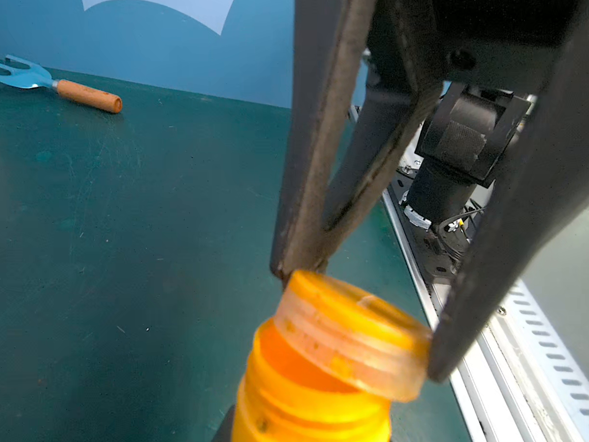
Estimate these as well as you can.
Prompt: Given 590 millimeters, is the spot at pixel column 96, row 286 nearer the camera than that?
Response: Yes.

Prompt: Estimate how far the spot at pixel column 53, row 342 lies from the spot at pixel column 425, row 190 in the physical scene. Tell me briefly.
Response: Somewhere around 352 millimeters.

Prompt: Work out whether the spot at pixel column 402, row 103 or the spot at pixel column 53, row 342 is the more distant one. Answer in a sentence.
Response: My answer is the spot at pixel column 53, row 342.

